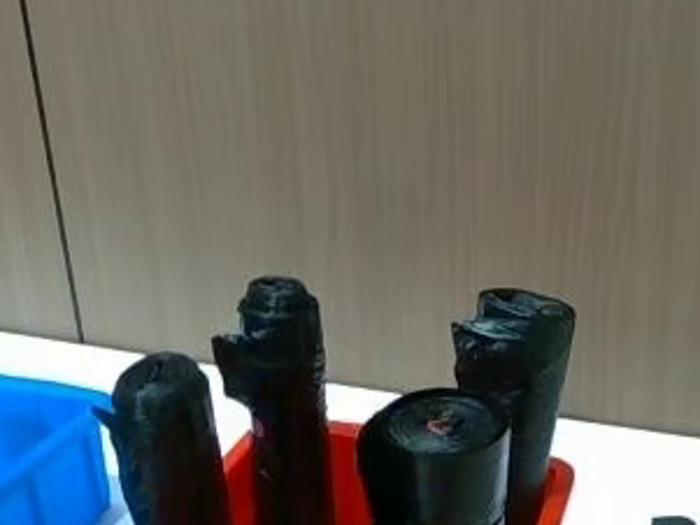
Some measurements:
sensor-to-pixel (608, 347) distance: 60.7 cm
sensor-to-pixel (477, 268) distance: 62.6 cm
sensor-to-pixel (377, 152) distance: 62.6 cm
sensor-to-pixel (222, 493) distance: 38.7 cm
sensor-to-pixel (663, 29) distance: 52.3 cm
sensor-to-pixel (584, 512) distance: 53.7 cm
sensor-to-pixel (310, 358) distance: 45.4 cm
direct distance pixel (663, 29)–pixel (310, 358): 28.3 cm
